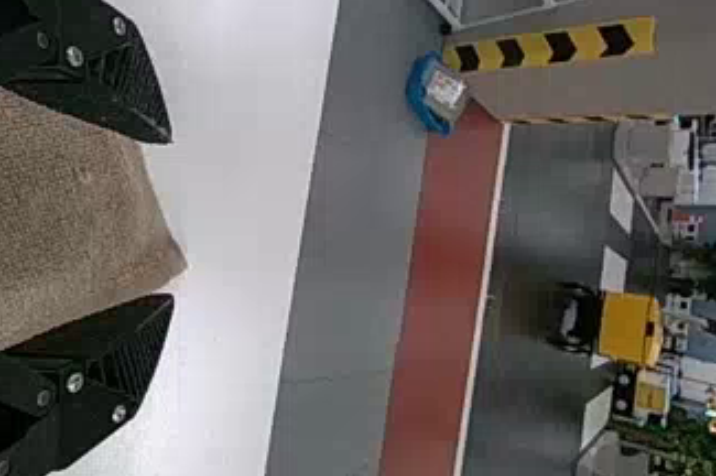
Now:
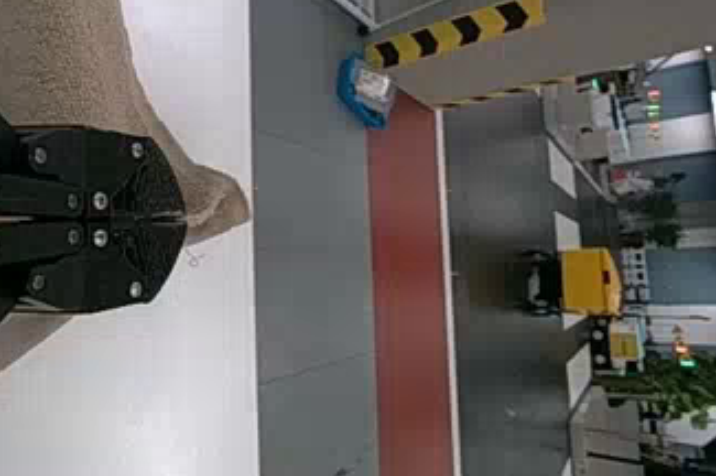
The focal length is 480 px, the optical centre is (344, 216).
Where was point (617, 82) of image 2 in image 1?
[702, 120]
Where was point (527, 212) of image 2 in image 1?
[576, 240]
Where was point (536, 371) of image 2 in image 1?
[553, 406]
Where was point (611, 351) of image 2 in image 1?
[635, 399]
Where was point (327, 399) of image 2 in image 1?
[335, 411]
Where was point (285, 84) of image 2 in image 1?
[353, 76]
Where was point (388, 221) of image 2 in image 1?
[433, 234]
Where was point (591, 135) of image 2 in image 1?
[660, 171]
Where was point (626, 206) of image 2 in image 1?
[682, 250]
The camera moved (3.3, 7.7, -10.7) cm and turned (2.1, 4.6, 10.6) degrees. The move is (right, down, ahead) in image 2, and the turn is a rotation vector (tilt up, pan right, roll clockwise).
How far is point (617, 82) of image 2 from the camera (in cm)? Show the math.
Match in image 1: (702, 120)
Lens distortion: small
With the camera's turn undone = (702, 120) rotated by (-2.1, -4.6, -10.6) degrees = (623, 86)
Shift in x = 623 - 617 = 6 px, too small to triangulate
Depth by eye ≈ 902.1 cm
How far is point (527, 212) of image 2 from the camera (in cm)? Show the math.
Match in image 1: (576, 240)
Lens distortion: small
With the camera's turn undone = (576, 240) rotated by (-2.1, -4.6, -10.6) degrees = (533, 218)
Shift in x = 533 - 527 = 6 px, too small to triangulate
Depth by eye ≈ 480.1 cm
